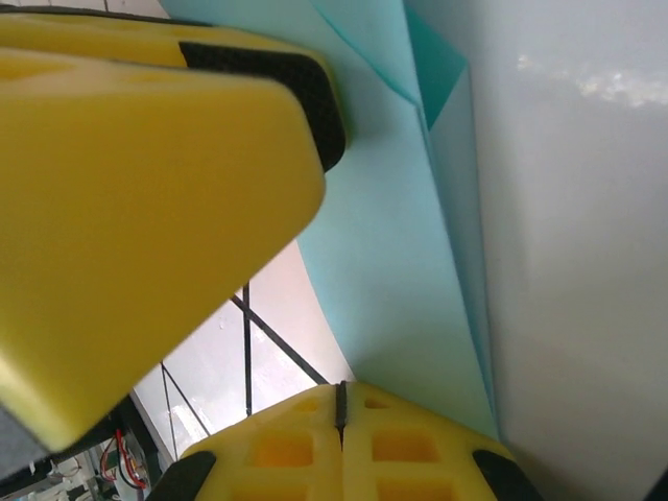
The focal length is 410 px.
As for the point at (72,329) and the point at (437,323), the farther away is the point at (437,323).
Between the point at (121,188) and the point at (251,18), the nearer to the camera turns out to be the point at (121,188).
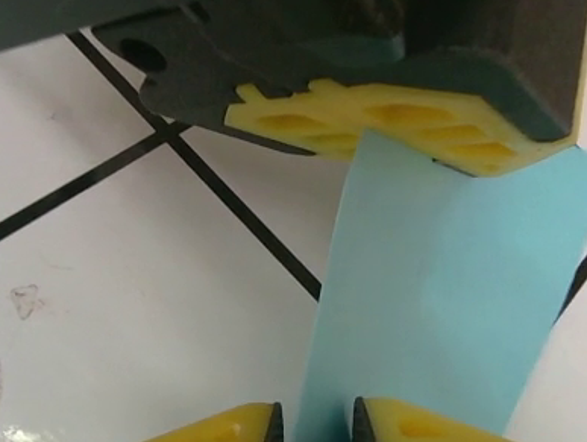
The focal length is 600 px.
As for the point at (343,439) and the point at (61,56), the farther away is the point at (61,56).
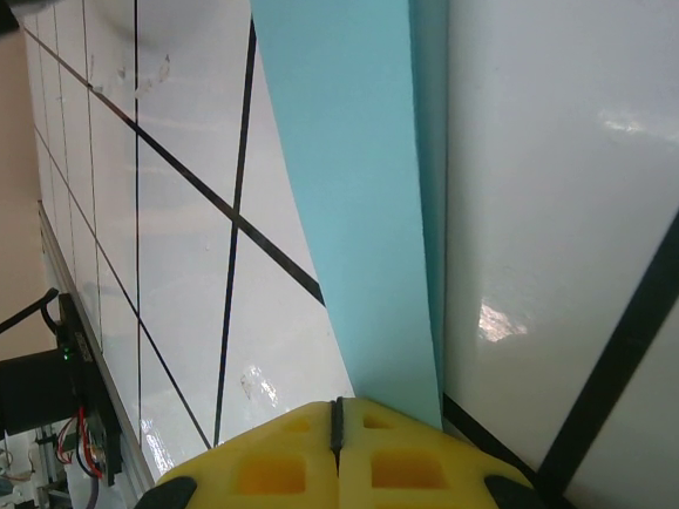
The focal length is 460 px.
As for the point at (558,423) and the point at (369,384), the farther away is the point at (369,384).
